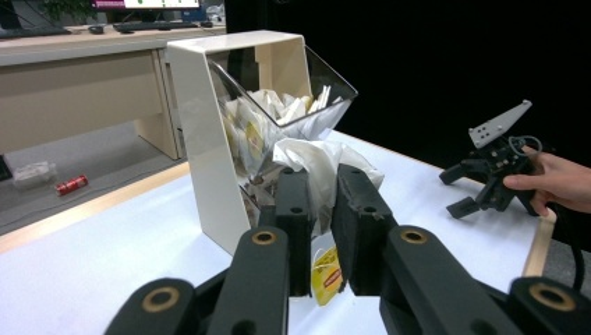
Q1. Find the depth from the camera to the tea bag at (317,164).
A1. 4.3in

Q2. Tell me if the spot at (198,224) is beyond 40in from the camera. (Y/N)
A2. N

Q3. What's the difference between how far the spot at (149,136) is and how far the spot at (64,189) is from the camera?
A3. 18.4in

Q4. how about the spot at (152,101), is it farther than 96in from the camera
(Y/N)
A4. N

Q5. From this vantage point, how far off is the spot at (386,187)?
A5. 20.9in

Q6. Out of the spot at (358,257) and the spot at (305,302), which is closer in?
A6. the spot at (358,257)

